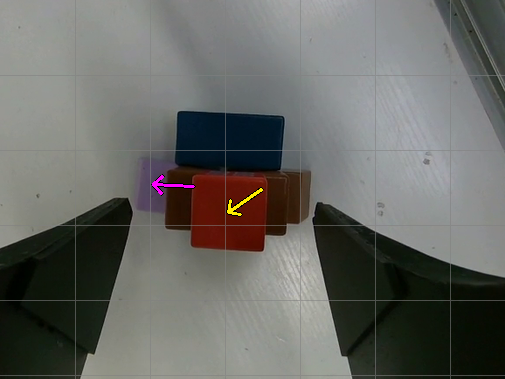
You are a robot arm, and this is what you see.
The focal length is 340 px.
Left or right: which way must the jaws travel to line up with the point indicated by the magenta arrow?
left
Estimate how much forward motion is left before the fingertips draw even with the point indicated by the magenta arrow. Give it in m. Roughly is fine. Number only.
0.04
